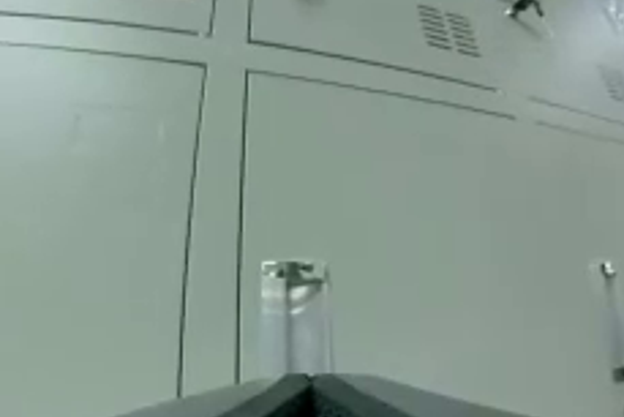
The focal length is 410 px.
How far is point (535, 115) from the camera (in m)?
0.387
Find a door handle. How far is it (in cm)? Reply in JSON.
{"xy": [292, 290], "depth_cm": 24.3}
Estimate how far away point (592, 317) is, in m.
0.297
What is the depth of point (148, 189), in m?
0.246
